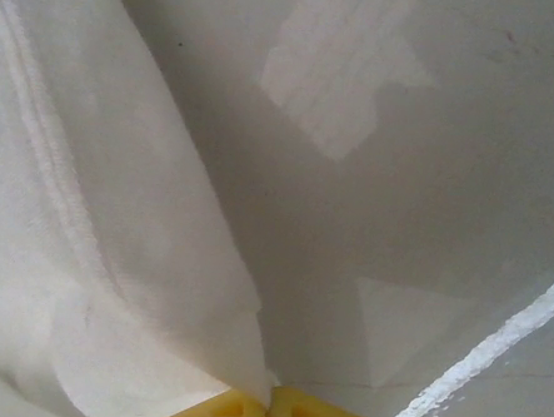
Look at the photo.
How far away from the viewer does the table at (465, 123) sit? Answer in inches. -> around 3.5 inches
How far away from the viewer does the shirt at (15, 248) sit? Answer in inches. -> around 5.8 inches
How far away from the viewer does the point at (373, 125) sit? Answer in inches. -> around 3.8 inches
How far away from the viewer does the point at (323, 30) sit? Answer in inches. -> around 3.7 inches
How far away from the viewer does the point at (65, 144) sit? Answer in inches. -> around 4.5 inches
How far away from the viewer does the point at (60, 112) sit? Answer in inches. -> around 4.5 inches
